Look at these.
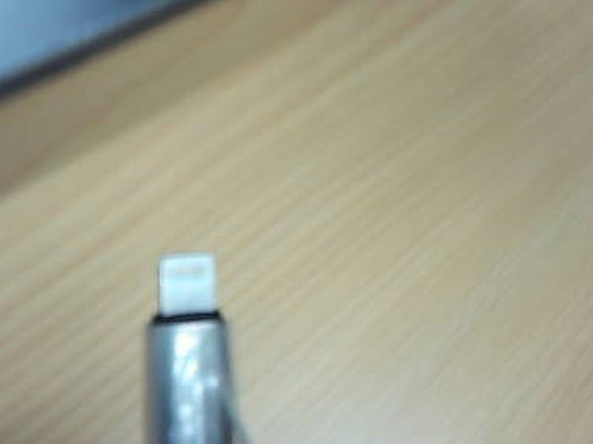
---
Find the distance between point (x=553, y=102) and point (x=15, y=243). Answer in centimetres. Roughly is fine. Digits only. 19
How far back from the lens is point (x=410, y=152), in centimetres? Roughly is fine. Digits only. 22
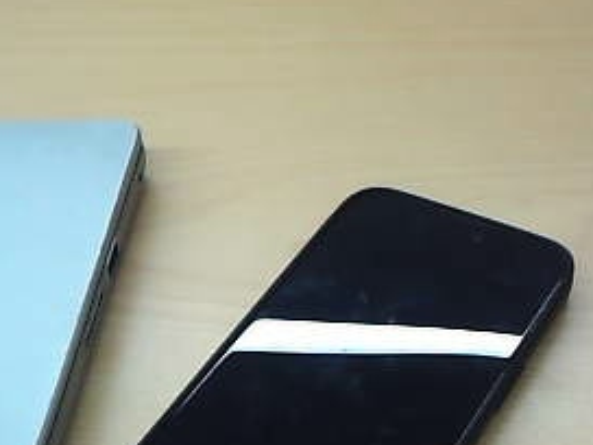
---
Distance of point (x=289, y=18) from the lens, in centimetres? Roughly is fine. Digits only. 47
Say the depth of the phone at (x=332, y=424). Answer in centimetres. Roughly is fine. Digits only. 28
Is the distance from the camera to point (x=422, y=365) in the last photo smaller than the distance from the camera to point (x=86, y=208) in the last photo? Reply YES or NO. YES.
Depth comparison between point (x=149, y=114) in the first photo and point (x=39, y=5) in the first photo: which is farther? point (x=149, y=114) in the first photo
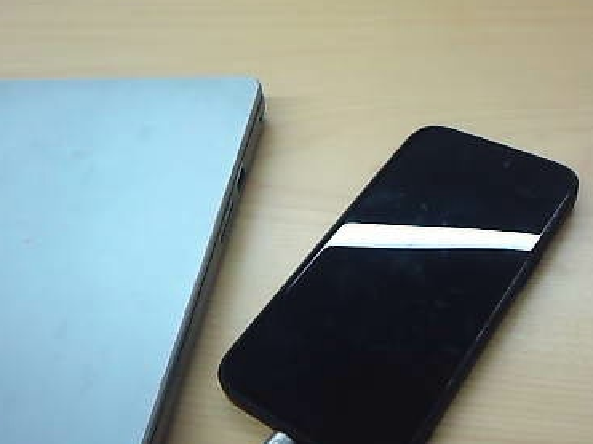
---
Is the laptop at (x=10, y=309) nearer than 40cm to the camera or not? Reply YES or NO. YES.
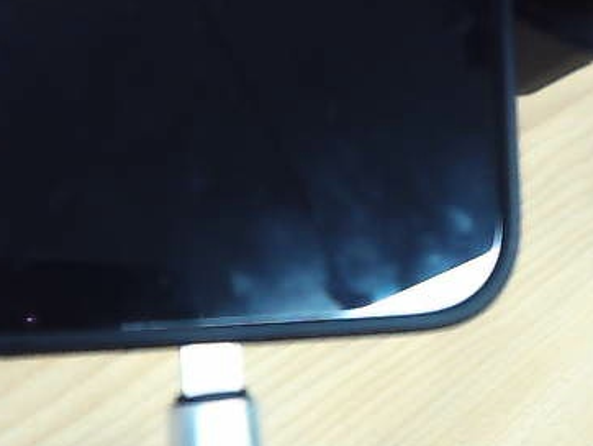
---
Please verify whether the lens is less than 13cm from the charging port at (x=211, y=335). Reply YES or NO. YES.
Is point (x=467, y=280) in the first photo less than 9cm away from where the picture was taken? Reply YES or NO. NO.
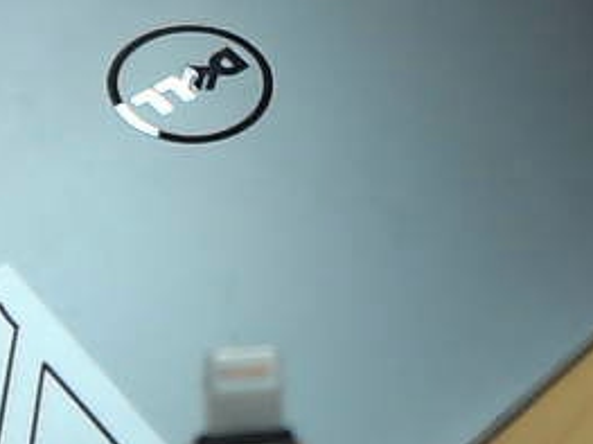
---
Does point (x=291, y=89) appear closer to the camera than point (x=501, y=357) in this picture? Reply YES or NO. NO.
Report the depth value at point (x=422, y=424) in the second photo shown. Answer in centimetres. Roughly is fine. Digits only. 28
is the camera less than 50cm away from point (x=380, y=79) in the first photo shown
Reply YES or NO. YES.
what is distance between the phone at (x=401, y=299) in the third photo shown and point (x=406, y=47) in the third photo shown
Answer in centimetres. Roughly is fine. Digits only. 19
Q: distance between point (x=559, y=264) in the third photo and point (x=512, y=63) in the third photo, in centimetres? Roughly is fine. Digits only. 14
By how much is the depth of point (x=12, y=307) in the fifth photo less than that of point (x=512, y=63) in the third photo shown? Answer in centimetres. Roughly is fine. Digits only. 17
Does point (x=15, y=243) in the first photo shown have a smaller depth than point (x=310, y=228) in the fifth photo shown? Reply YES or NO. YES.
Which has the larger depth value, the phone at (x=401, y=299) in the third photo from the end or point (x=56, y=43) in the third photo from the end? point (x=56, y=43) in the third photo from the end
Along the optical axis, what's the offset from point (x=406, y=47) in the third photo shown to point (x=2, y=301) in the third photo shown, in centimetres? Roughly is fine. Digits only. -11
